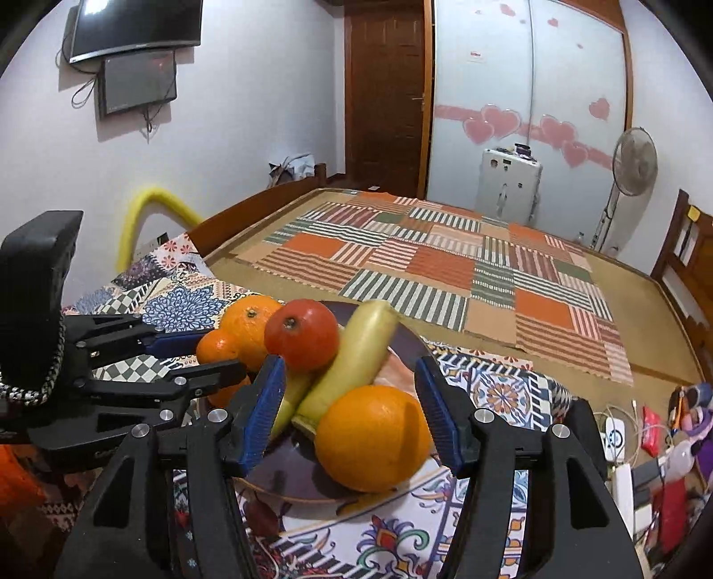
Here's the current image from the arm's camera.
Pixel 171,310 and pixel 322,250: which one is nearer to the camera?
Going with pixel 171,310.
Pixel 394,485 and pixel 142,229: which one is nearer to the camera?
Going with pixel 394,485.
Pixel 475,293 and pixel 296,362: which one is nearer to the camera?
Going with pixel 296,362.
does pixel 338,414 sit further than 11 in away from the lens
nope
